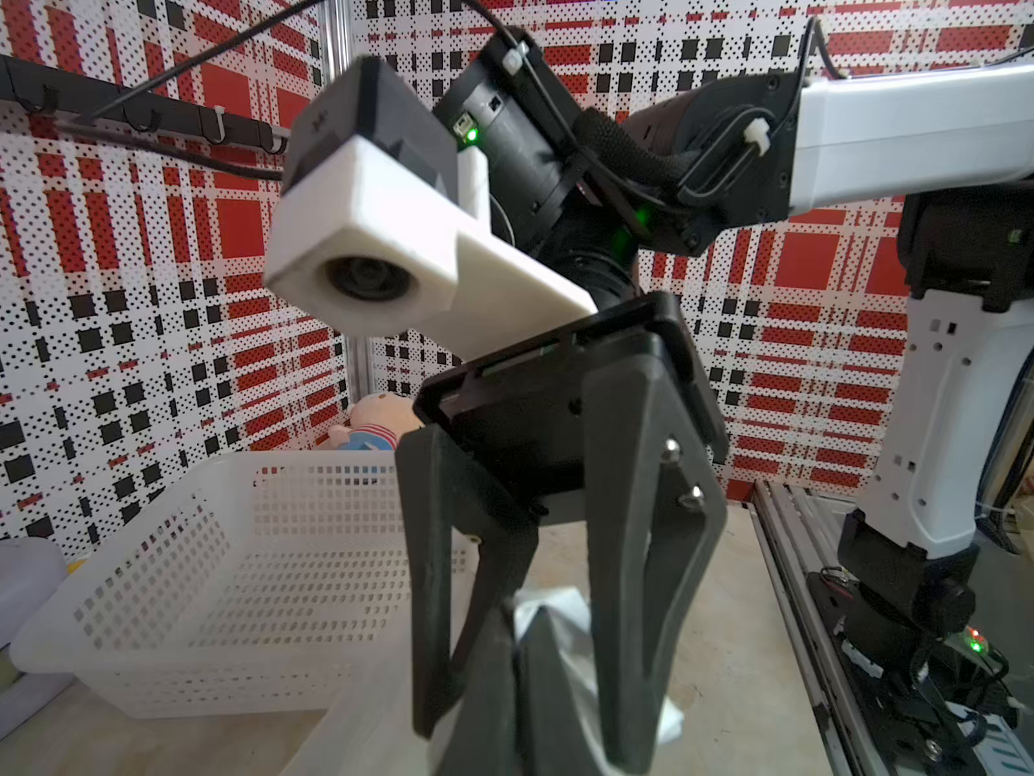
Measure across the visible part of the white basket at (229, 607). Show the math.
Real span ≈ 23.9 cm
Opposite edges: (201, 463), (214, 713)
Span in pixels = sqrt((214 - 201)^2 + (713 - 463)^2) = 250 px
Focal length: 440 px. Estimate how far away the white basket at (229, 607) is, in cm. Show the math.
Distance = focal length * real span / span in pixels = 440 * 23.9 / 250 = 42.1 cm
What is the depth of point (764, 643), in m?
0.446
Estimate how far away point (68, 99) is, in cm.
37.2
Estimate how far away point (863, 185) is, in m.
0.218
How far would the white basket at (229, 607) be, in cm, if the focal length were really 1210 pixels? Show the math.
Distance = focal length * real span / span in pixels = 1210 * 23.9 / 250 = 115.7 cm
